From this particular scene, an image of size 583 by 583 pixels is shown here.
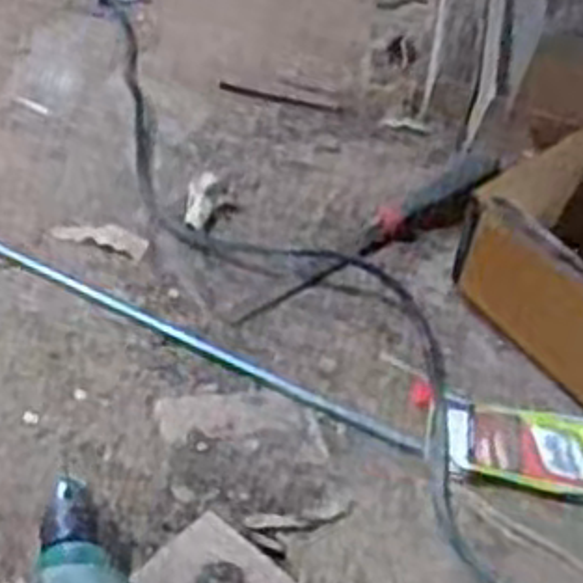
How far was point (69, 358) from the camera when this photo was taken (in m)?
0.842

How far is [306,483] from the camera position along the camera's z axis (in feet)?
2.582

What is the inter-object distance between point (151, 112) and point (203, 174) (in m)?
0.104

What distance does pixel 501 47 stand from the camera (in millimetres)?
1102

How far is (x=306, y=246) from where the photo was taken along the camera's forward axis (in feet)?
3.114

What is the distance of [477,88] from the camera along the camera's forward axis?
3.675 ft

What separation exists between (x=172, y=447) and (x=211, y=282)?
0.523 ft

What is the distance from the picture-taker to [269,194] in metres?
0.989

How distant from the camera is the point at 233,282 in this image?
91.2cm

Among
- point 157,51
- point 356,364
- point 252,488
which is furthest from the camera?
point 157,51

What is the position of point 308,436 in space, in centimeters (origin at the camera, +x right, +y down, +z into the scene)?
(1.1, 9.6, 82.0)

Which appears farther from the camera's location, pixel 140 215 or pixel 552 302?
pixel 140 215

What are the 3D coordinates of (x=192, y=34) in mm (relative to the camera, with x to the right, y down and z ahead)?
(-97, -251, 1219)

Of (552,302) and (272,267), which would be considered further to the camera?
(272,267)

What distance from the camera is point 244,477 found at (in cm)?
78.0

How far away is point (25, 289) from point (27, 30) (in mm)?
390

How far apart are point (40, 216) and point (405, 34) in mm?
423

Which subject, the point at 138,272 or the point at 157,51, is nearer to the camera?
the point at 138,272

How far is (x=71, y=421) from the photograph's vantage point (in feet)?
2.626

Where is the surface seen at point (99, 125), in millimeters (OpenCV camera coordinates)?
(-163, -140, 1045)

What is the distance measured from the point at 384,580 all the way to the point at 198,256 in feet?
0.978

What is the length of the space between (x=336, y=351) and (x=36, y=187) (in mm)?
283

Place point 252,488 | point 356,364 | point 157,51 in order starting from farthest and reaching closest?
point 157,51, point 356,364, point 252,488
